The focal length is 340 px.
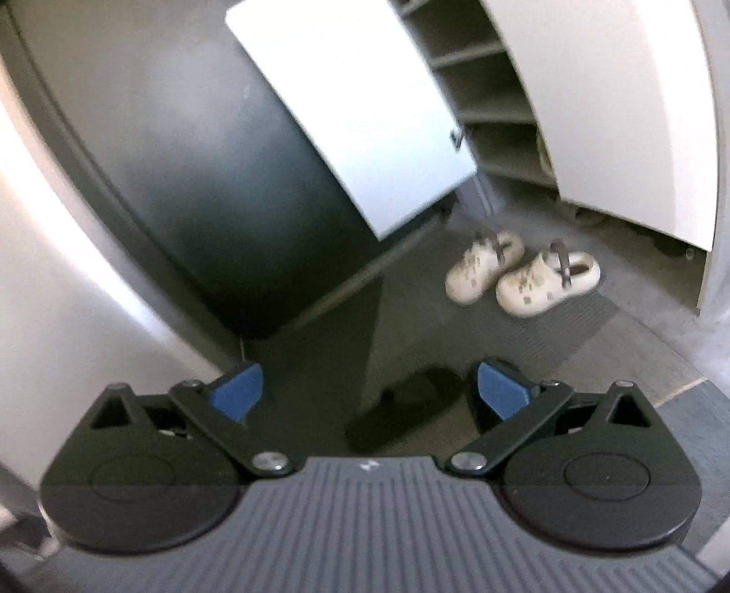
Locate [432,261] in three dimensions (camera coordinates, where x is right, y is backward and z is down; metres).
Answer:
(0.188, -1.060, -0.084)

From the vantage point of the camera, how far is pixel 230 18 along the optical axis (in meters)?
0.600

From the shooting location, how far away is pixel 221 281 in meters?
1.103

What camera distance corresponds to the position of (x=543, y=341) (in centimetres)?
66.4

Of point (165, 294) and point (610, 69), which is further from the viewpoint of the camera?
point (165, 294)

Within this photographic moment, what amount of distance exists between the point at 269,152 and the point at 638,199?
1.001 meters

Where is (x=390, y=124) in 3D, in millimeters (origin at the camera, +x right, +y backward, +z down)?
(49, -853, -447)

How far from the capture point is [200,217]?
99.6 centimetres

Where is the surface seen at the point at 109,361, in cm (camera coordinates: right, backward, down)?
(-64.6, -63.2, 17.9)

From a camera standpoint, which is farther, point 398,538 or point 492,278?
point 492,278

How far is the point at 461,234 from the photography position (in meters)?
1.075

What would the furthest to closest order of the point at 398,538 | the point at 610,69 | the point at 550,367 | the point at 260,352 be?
the point at 260,352, the point at 550,367, the point at 610,69, the point at 398,538

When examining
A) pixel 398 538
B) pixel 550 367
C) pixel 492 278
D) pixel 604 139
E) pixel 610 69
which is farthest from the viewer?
pixel 492 278

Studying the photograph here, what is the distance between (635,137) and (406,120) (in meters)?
0.621

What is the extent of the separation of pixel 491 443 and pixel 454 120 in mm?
1004

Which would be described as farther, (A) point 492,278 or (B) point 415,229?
(B) point 415,229

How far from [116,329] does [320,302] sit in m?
0.721

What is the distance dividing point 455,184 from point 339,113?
41.1 cm

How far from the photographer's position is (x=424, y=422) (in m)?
0.682

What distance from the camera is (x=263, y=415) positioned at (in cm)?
96.3

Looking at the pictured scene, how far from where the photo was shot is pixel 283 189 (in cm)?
104.6

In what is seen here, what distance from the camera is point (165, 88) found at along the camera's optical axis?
30.76 inches

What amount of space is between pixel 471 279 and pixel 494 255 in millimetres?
88
